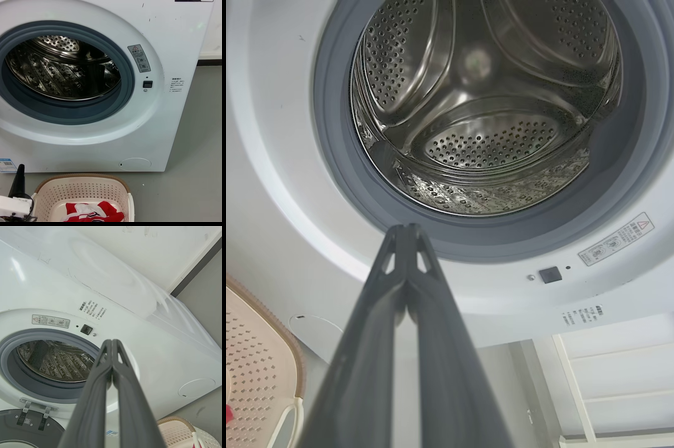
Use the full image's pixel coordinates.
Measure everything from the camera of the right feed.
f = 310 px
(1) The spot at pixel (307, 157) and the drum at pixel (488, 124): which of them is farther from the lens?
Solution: the drum at pixel (488, 124)
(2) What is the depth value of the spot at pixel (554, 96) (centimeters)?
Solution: approx. 63.9 centimeters
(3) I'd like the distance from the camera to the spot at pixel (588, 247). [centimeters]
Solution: approx. 37.5 centimeters
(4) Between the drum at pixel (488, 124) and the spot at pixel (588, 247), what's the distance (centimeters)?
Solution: approx. 40.6 centimeters
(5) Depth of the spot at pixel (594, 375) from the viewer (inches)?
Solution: approx. 84.5 inches
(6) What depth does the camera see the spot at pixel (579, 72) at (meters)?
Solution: approx. 0.600 meters
